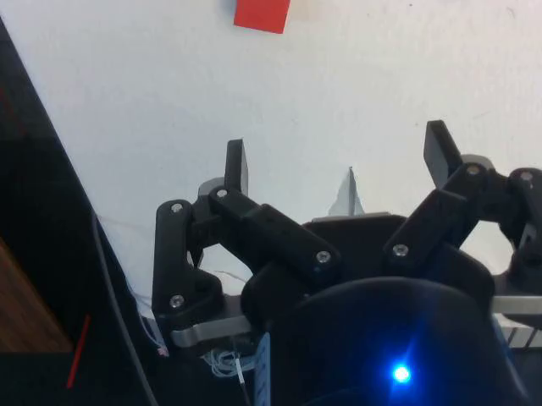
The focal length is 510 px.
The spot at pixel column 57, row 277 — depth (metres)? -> Around 1.302 m.
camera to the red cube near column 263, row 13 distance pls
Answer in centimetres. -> Around 49.3 cm.
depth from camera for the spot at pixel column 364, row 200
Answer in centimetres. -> Around 74.3 cm.
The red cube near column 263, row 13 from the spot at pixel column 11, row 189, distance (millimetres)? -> Around 1275 mm.
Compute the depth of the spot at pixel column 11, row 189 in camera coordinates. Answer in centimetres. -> Around 151.4 cm.
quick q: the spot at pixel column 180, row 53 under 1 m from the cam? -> Yes.
